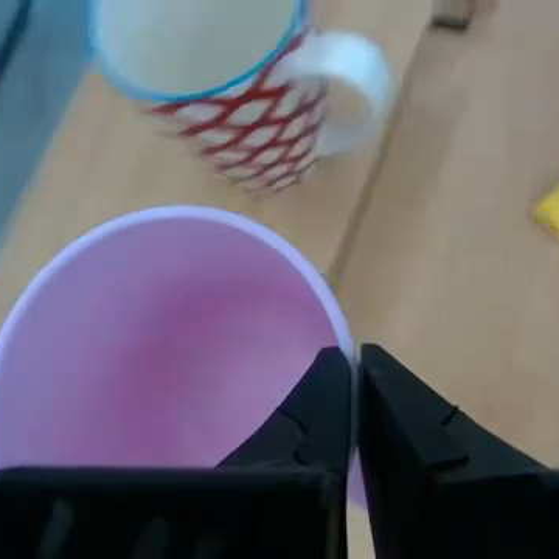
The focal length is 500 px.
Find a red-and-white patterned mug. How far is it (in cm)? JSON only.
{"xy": [227, 64], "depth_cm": 18.1}
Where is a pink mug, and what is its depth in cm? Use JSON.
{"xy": [174, 319], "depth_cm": 15.1}
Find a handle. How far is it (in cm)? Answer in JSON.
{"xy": [337, 55], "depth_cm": 17.7}
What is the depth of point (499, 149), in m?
0.408
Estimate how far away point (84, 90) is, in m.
0.313
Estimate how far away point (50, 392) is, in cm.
12.2
